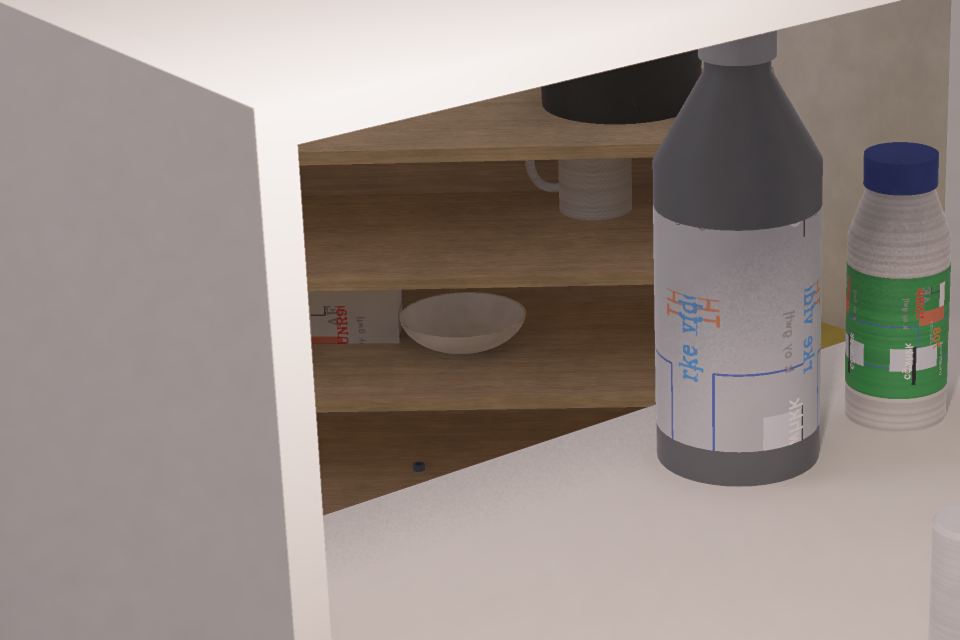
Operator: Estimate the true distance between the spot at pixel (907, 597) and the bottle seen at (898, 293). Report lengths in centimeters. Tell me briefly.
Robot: Approximately 15.7 centimetres.
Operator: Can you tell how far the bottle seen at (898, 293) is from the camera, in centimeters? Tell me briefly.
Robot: 99.3 centimetres.
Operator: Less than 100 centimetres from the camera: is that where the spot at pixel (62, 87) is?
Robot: yes
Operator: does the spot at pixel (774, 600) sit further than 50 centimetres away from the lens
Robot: yes
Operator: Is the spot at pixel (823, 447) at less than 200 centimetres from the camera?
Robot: yes
